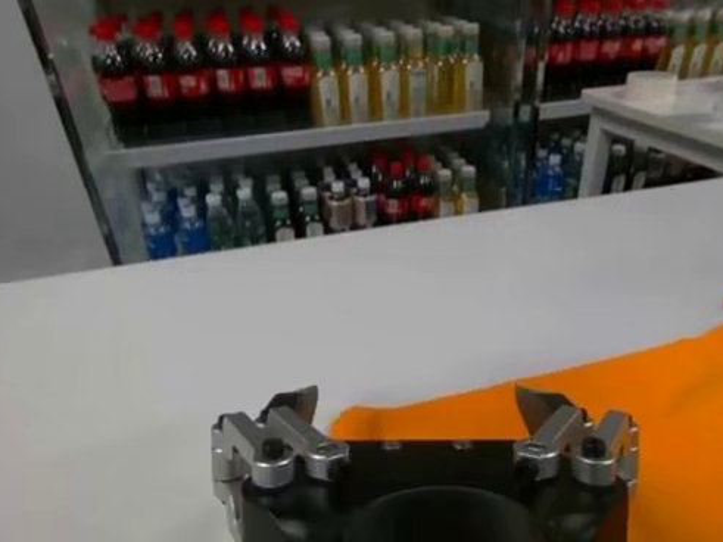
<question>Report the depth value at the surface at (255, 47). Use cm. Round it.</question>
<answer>104cm</answer>
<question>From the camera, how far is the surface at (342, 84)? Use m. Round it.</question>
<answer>1.12m</answer>
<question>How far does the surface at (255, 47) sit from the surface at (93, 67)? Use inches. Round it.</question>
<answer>13in</answer>
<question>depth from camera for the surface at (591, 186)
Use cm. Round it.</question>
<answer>118cm</answer>
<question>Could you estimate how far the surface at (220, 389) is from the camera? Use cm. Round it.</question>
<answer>31cm</answer>
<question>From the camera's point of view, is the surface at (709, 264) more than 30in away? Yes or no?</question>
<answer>No</answer>
